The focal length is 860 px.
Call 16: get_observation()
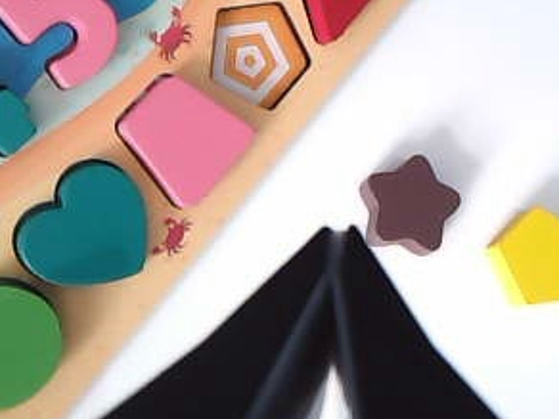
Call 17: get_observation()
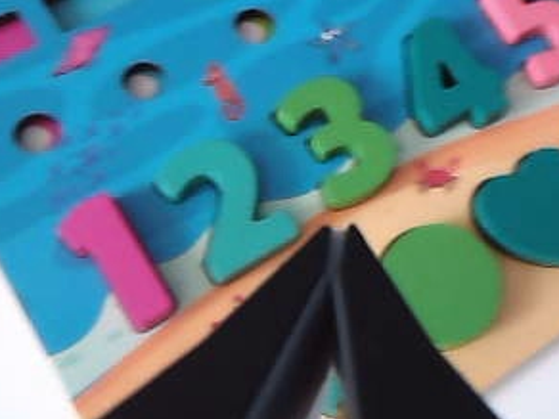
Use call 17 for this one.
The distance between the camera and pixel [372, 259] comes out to 12.2 cm.
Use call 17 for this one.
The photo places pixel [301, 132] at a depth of 25.9 cm.
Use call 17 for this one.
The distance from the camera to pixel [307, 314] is 11.2 cm.
